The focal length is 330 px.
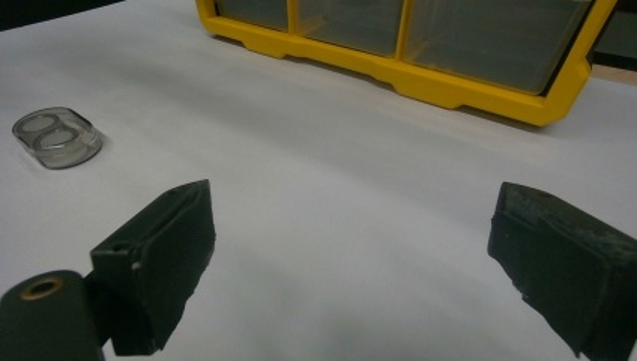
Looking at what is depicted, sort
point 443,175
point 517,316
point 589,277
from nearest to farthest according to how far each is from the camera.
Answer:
1. point 589,277
2. point 517,316
3. point 443,175

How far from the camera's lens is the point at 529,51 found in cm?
23.3

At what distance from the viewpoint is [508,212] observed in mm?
85

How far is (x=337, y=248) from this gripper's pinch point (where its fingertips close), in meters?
0.073

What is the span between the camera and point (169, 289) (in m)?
0.068

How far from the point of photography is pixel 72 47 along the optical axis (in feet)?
1.281

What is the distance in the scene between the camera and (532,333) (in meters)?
0.145

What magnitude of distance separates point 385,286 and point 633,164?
20.4 centimetres

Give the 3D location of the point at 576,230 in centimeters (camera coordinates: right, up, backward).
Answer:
(5.3, -1.0, -6.7)

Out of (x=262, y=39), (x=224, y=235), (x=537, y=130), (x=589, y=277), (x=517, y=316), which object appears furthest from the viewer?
(x=262, y=39)

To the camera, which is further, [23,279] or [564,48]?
[564,48]

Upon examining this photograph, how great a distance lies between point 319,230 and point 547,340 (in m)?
0.118

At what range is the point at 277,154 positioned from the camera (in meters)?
0.239

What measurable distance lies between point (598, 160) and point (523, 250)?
211 millimetres

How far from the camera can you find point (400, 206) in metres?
0.200

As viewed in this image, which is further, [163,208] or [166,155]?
[166,155]

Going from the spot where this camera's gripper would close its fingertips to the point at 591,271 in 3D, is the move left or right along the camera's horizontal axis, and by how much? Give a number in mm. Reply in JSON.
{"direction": "right", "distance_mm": 44}

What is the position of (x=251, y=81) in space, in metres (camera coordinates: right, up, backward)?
(-0.065, 0.098, -0.321)

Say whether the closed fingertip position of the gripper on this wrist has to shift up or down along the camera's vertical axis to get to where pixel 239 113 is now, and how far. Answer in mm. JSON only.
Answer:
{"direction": "up", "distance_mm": 66}

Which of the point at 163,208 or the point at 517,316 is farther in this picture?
the point at 517,316

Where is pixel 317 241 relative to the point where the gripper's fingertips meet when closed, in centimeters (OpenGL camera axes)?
(-0.9, -2.5, -7.0)

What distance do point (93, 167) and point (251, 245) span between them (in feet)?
0.456

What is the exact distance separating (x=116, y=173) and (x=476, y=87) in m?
0.278

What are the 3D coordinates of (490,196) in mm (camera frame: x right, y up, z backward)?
(109, -9, -205)

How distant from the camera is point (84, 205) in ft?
0.669

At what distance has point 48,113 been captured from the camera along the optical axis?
244 millimetres

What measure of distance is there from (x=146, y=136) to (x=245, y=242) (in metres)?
0.140
